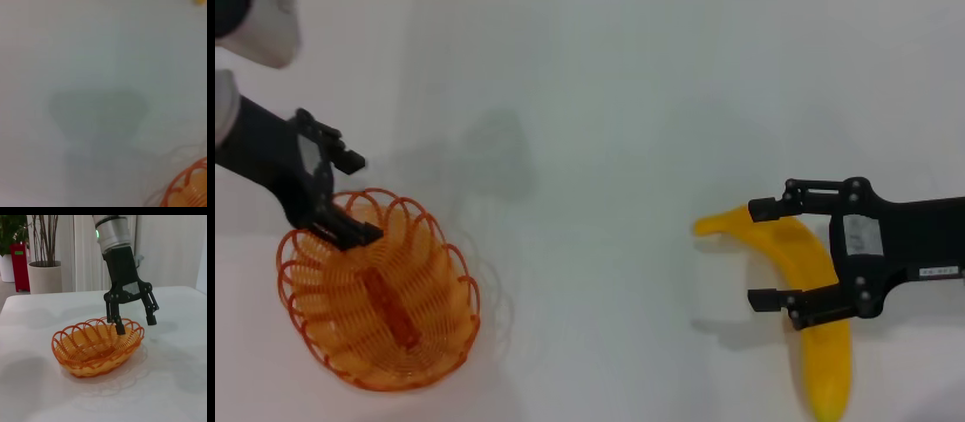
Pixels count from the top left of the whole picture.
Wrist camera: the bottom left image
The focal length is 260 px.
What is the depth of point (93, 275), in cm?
177.2
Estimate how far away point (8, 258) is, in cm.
336.5
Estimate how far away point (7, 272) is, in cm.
346.9
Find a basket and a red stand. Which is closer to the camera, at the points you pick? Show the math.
Basket: pixel (96, 348), depth ≈ 48.3 cm
Red stand: pixel (20, 264), depth ≈ 306.3 cm
Compare the depths: 48.3 < 306.3
Answer: basket
